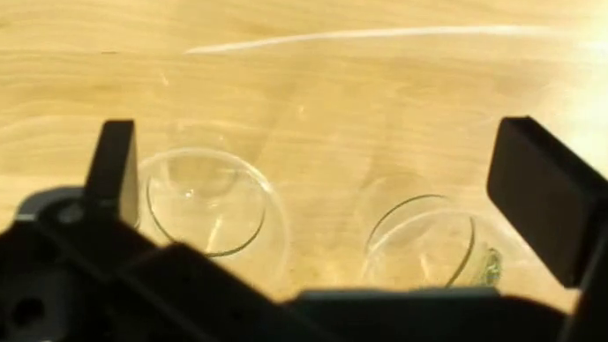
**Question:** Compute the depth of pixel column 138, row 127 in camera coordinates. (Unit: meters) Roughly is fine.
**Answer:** 0.42 m, roughly.

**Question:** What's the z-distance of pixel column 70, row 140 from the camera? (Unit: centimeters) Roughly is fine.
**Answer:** I'd estimate 41 cm.

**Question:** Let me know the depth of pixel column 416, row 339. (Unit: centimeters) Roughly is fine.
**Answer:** 9 cm or so.

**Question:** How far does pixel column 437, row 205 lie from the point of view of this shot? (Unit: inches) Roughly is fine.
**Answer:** Estimated at 18 in.

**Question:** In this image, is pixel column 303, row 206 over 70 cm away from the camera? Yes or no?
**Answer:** No.

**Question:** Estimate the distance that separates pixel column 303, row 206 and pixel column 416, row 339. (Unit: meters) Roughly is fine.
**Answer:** approx 0.36 m

